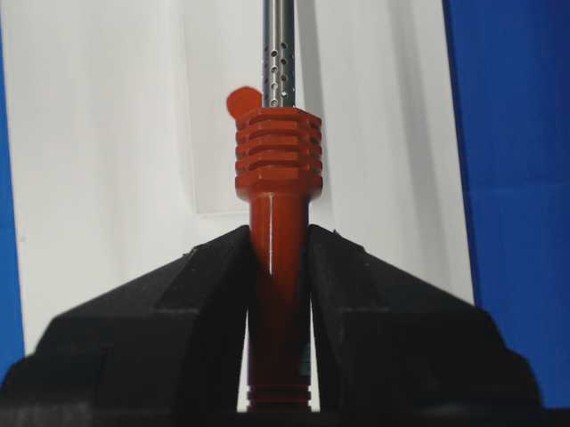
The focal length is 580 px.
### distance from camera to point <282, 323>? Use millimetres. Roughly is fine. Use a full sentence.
Point <282, 323> is at a depth of 145 millimeters.

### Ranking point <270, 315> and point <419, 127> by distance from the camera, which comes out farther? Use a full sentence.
Of point <270, 315> and point <419, 127>, the more remote from the camera is point <419, 127>.

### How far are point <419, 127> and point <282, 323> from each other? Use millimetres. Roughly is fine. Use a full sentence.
The direct distance between point <419, 127> and point <282, 323> works out to 189 millimeters.

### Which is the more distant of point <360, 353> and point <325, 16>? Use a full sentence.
Seen from the camera, of point <360, 353> and point <325, 16> the further one is point <325, 16>.

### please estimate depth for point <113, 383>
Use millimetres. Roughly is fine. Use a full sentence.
From the lens, point <113, 383> is about 67 millimeters away.

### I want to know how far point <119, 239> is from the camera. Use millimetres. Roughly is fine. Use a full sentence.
Point <119, 239> appears at a camera distance of 274 millimeters.

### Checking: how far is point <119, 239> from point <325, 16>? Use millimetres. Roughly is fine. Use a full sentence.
The estimated distance from point <325, 16> to point <119, 239> is 153 millimeters.

